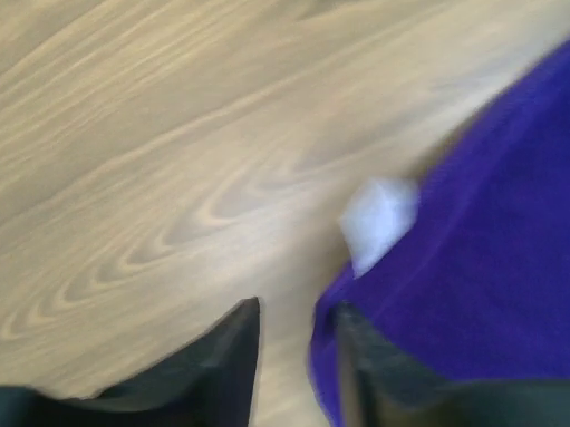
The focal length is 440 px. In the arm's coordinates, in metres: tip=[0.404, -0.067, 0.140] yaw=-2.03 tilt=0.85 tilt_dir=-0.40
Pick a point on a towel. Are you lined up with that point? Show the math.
Towel: pixel (534, 210)
Spot straight below the gripper: (319, 278)
Offset right in the image ≈ 0.127 m
Offset up in the image ≈ 0.039 m
Image right, in the arm's axes = (cos(yaw), sin(yaw)) = (cos(-2.03), sin(-2.03)) = (-0.443, -0.896)
Image up, in the arm's axes = (-sin(yaw), cos(yaw)) = (0.896, -0.443)
Move = offset right × image right + offset up × image up = 0.127 × (-0.443, -0.896) + 0.039 × (0.896, -0.443) = (-0.021, -0.131) m
Goal = tip + move = (0.404, -0.067) + (-0.021, -0.131) = (0.383, -0.198) m
Length of the move = √((-0.021)² + (-0.131)²) = 0.133 m
Lined up (within 0.02 m)? 0.133 ≥ 0.02, so no
